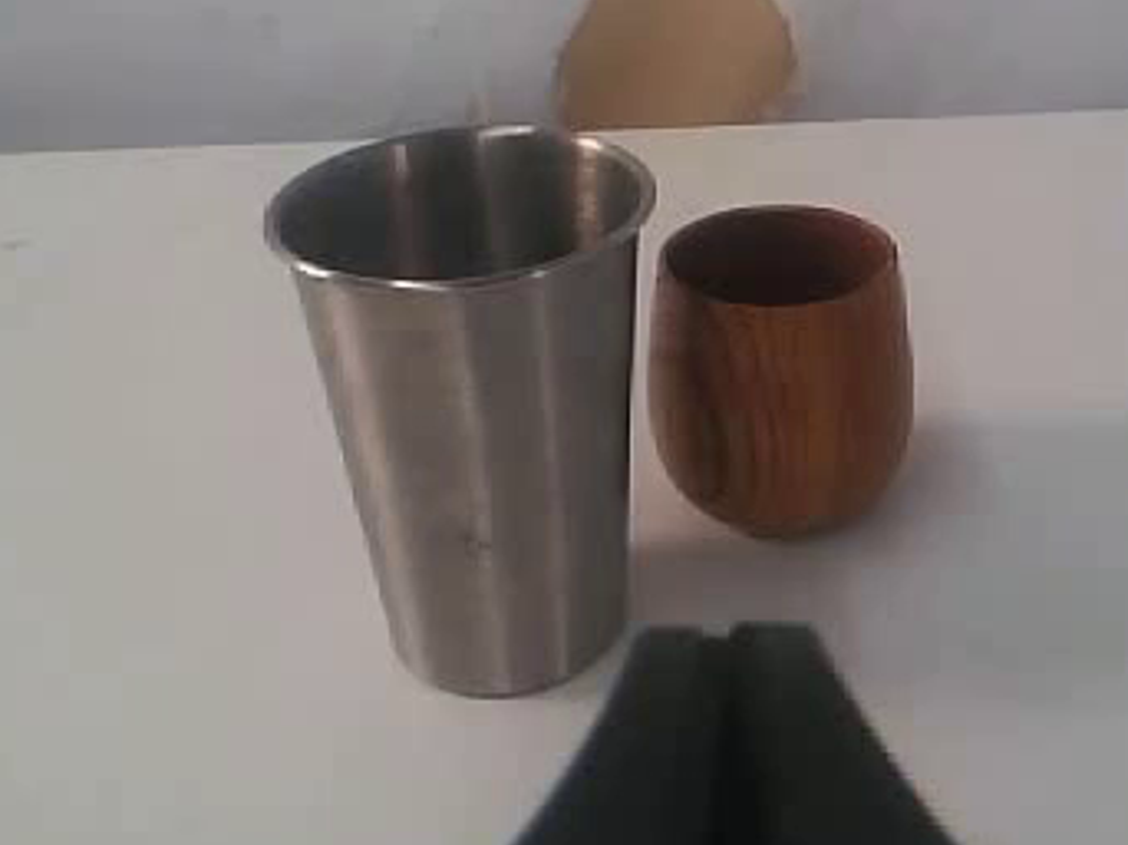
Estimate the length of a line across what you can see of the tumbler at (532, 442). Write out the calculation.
Real span ≈ 14.0 cm
Opposite edges: (435, 129), (599, 655)
Span in pixels = √((599 − 435)² + (655 − 129)²) = 551 px
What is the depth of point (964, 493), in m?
0.481
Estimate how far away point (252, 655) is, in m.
0.425
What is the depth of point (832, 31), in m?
0.743
